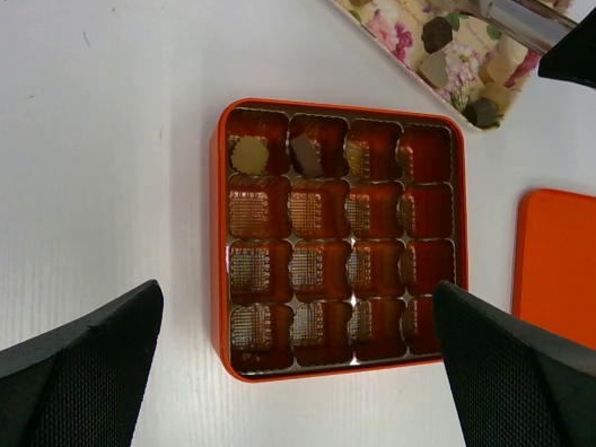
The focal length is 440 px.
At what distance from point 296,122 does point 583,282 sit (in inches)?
13.04

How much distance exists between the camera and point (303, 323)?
326 mm

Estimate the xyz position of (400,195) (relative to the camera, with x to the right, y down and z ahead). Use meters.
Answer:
(0.081, -0.022, 0.350)

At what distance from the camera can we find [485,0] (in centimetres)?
32.6

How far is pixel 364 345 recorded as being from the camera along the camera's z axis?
324 mm

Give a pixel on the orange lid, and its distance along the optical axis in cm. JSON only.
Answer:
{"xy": [589, 273], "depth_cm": 42.9}

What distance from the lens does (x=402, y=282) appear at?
343 millimetres

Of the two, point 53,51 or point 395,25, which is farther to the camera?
point 395,25

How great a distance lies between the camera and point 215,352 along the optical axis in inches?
12.65

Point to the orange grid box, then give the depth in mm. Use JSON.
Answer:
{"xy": [334, 364], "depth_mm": 292}

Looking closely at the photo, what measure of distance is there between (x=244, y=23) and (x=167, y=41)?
0.197ft

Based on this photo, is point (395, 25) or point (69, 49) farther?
point (395, 25)

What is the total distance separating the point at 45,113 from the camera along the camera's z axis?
298 millimetres

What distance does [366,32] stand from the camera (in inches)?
14.43

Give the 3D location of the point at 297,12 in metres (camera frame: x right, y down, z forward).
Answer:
(0.000, -0.167, 0.357)

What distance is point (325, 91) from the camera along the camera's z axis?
36.0 cm

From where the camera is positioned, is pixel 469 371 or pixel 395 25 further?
pixel 395 25

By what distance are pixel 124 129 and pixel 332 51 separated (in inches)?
6.85

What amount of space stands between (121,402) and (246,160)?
22.0 centimetres
